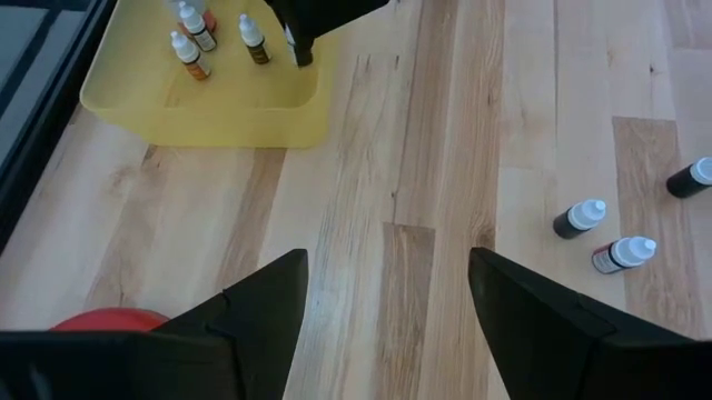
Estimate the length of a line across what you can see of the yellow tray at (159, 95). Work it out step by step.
Real span: about 19.7 cm
Edges: (91, 71), (333, 75)
Span in the image = sqrt((333 - 91)^2 + (75 - 71)^2) = 242 px
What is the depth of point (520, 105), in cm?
30.1
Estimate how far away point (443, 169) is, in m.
0.288
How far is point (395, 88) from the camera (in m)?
0.320
